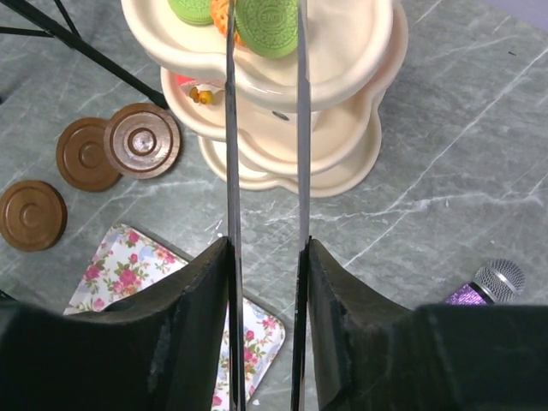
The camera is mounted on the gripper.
> Estimate the distance between the fingertips and the floral tray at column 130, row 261. (Unit: millimeters)
414
> Determine whether the green macaron at column 194, row 12 is within 67 mm of the end-effector fingertips.
no
> Checking: how far is the brown saucer at column 141, row 133 from my camera right now, in millimeters?
481
> How far left or right should I steer the arm to line up with the brown saucer at column 141, row 133, in millimeters? Use signs: + is right.
-196
